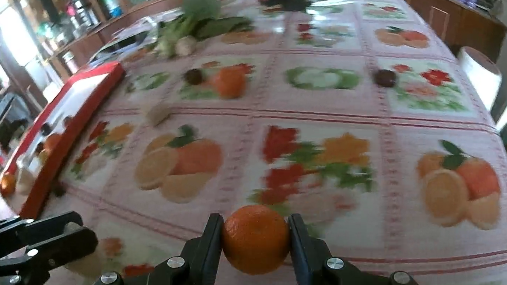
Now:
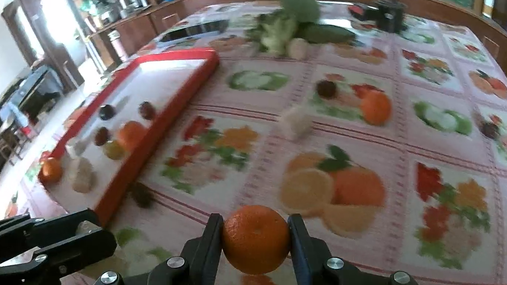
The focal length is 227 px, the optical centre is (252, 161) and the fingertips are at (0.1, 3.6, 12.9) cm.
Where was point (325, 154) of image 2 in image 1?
[176, 133]
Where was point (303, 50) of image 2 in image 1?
[188, 46]
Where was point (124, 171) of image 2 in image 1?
[44, 172]
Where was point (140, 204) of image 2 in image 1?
[57, 196]
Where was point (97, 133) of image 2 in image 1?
[36, 147]
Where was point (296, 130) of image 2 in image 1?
[152, 118]
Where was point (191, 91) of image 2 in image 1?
[97, 101]
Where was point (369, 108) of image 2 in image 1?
[220, 84]
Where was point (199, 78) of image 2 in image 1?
[103, 89]
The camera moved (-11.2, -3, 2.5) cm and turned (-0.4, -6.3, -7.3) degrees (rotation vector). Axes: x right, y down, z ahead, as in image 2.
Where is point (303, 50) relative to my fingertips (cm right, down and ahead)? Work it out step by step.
In image 1: (188, 46)
Lens distortion: too large to triangulate
Depth ≈ 28.3 cm
Right of the camera ≈ 7.1 cm
Down from the camera ≈ -15.5 cm
From the fingertips = (right, down, depth) - fingertips = (7.1, -15.5, 28.3) - (0.1, 3.6, 12.9) = (7.0, -19.1, 15.4) cm
Between the fingers? no
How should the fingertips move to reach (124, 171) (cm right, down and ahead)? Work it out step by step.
In image 1: (44, 172)
Lens distortion: too large to triangulate
Depth ≈ 19.9 cm
Right of the camera ≈ -12.7 cm
Down from the camera ≈ 0.9 cm
From the fingertips = (right, down, depth) - fingertips = (-12.7, 0.9, 19.9) - (0.1, 3.6, 12.9) = (-12.8, -2.7, 7.0) cm
Between the fingers? no
